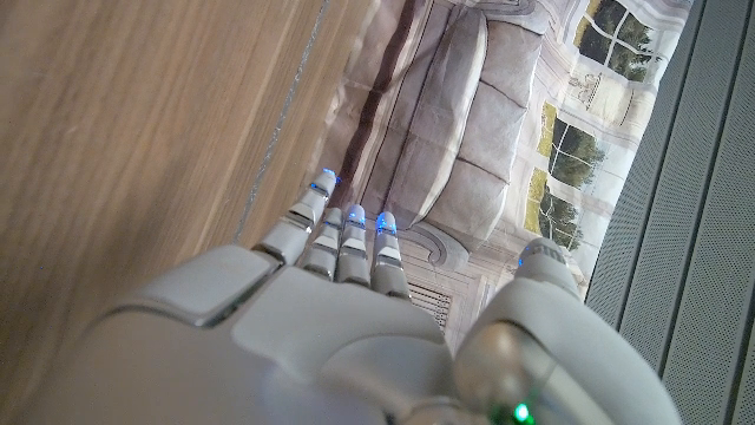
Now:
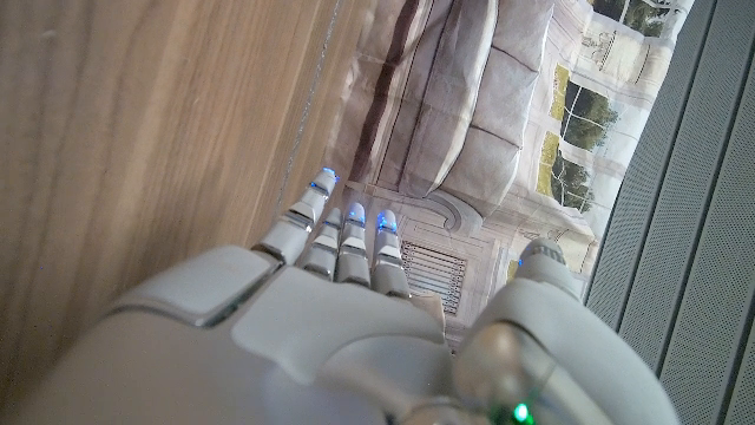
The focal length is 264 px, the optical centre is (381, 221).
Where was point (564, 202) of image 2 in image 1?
[552, 239]
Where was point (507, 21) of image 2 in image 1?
[496, 57]
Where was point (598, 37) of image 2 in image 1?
[584, 78]
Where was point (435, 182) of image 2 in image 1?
[420, 214]
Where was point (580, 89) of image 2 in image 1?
[568, 126]
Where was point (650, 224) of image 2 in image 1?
[637, 262]
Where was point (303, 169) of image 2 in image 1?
[274, 195]
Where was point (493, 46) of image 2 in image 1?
[482, 80]
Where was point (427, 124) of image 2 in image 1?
[413, 154]
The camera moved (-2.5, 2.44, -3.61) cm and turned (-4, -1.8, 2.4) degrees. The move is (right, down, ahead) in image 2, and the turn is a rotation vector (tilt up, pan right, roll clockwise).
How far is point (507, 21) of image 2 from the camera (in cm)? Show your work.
In image 1: (496, 57)
Lens distortion: small, but non-square pixels can throw off triangulation
Estimated depth ≈ 62.8 cm
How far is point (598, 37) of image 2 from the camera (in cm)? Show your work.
In image 1: (584, 78)
Lens distortion: small, but non-square pixels can throw off triangulation
Estimated depth ≈ 73.2 cm
